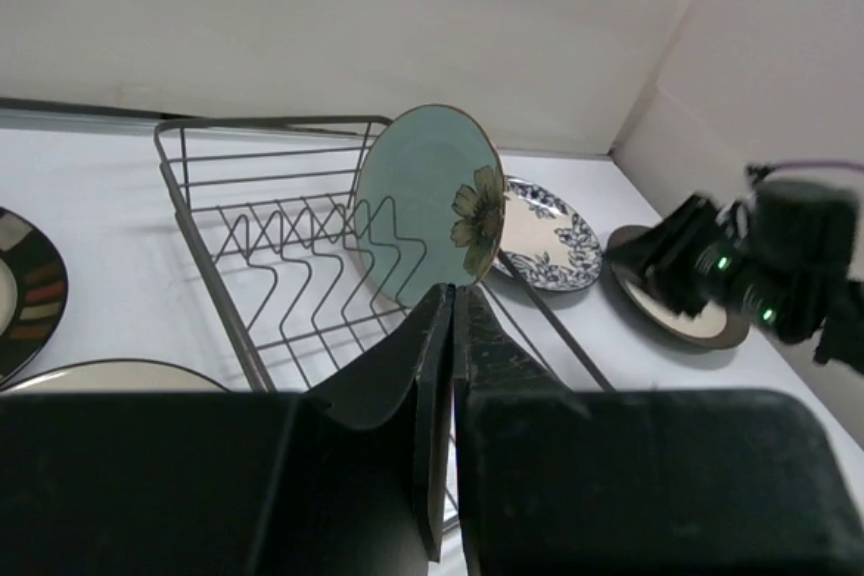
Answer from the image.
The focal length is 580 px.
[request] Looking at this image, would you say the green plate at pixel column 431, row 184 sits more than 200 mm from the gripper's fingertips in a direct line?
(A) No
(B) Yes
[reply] (B) Yes
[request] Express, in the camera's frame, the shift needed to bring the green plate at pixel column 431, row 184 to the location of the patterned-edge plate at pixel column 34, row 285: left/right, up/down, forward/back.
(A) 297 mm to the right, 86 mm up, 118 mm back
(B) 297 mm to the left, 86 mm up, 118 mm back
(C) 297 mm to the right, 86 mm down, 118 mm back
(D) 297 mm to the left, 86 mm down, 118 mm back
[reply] (D) 297 mm to the left, 86 mm down, 118 mm back
